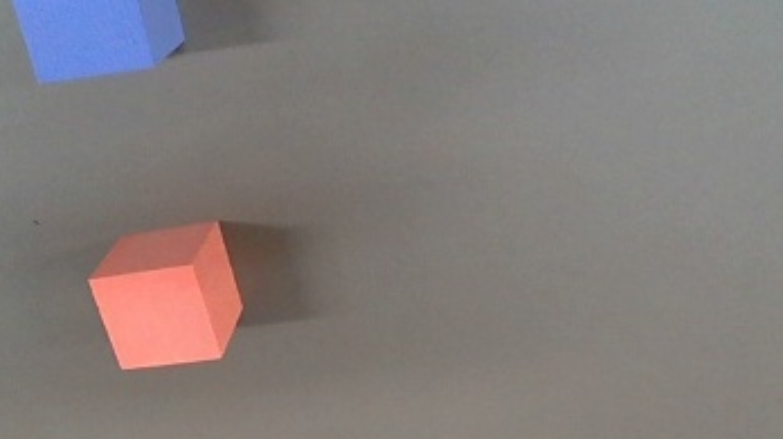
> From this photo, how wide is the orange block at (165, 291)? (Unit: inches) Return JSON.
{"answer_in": 3.1}
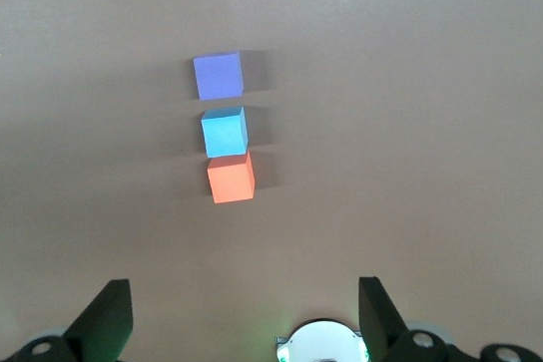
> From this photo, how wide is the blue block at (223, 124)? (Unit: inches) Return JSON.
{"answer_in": 2.5}
